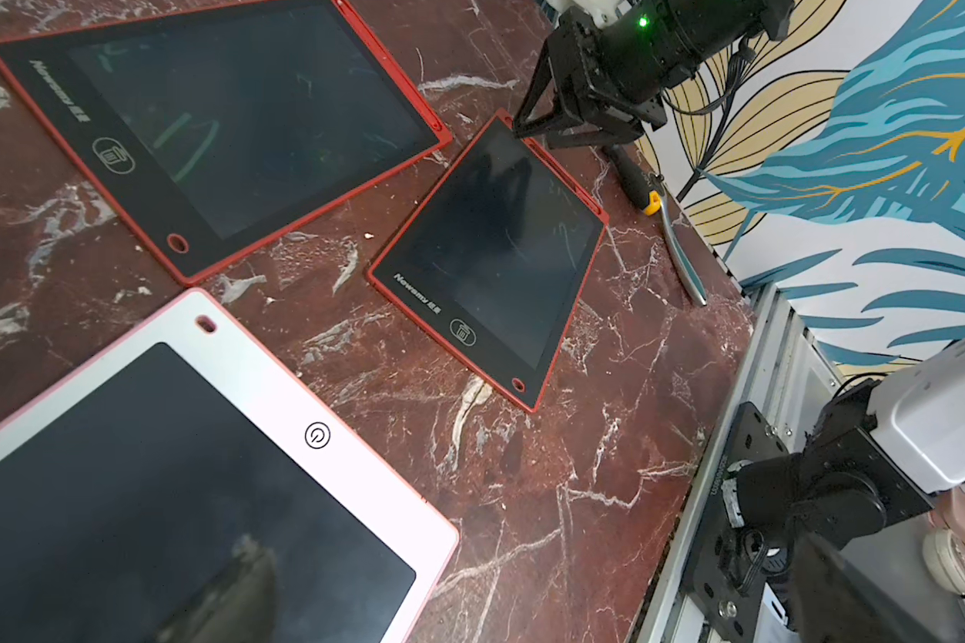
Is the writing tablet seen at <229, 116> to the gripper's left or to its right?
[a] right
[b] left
b
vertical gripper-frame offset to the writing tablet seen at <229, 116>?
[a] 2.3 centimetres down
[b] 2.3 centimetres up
b
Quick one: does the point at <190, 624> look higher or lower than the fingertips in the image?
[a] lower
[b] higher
a
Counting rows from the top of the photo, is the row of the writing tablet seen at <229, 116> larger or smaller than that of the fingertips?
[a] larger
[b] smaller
b
